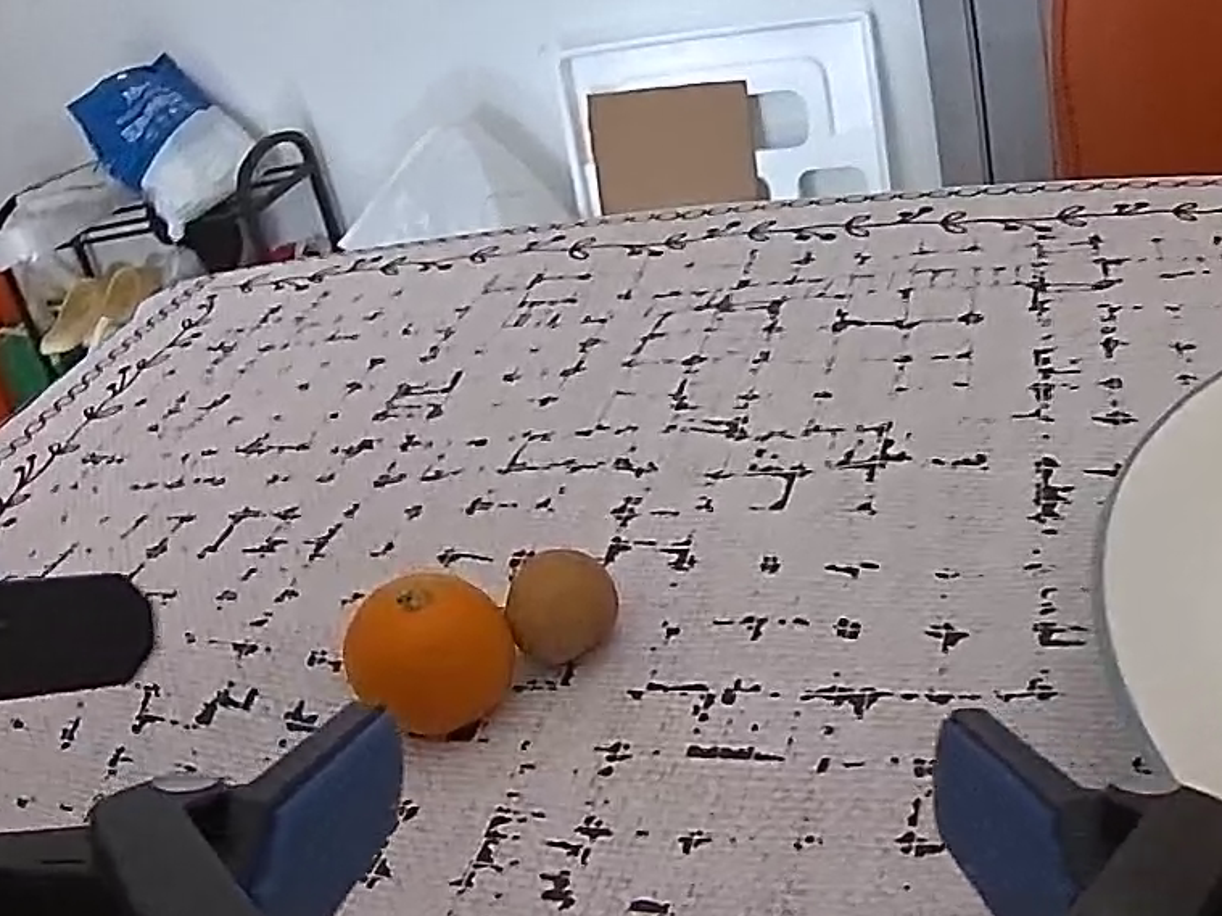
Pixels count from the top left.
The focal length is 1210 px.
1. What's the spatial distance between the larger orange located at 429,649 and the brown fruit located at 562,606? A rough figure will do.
0.03 m
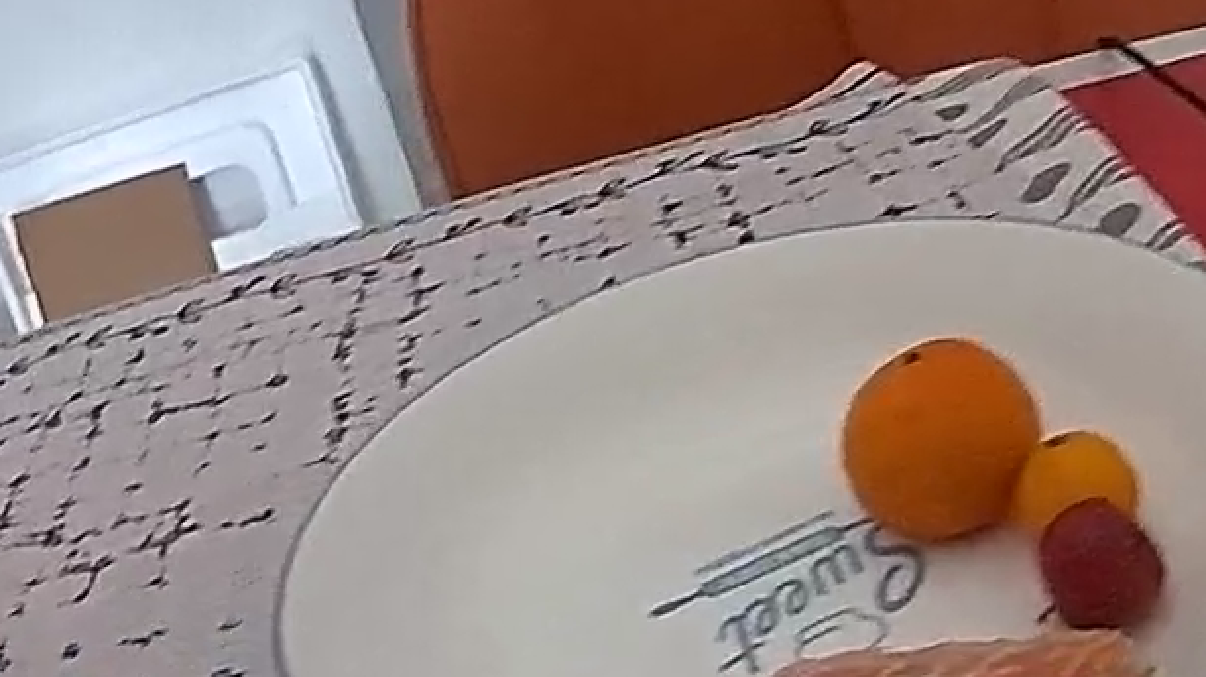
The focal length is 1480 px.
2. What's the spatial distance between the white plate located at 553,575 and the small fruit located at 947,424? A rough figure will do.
0.09 m
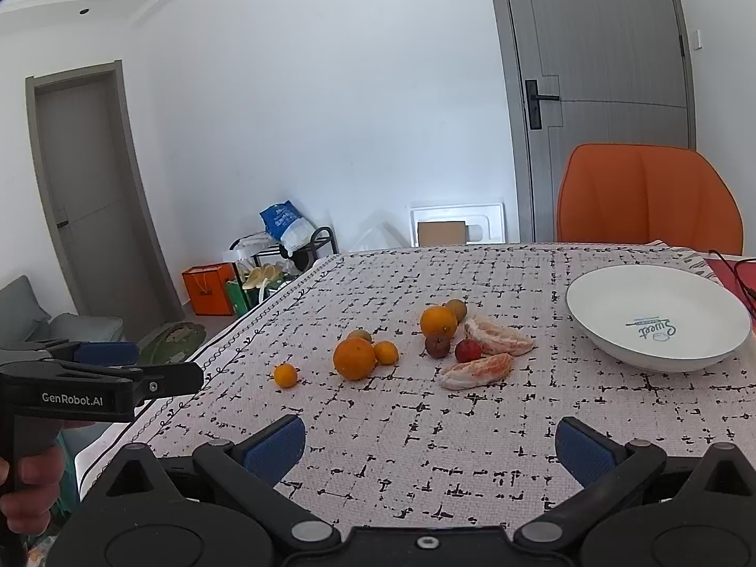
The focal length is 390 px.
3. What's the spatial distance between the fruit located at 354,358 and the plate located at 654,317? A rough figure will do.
0.33 m
